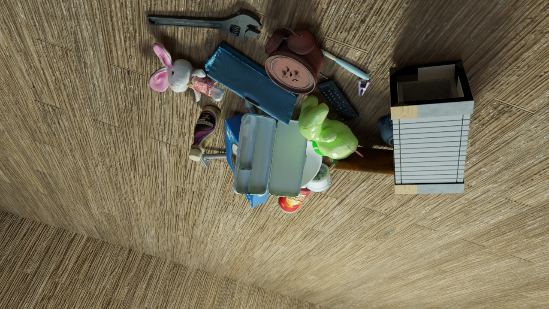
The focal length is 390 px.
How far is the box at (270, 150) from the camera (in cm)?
101.2
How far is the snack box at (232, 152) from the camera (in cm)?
116.9
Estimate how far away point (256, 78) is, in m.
0.900
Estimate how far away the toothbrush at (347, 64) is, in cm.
86.8
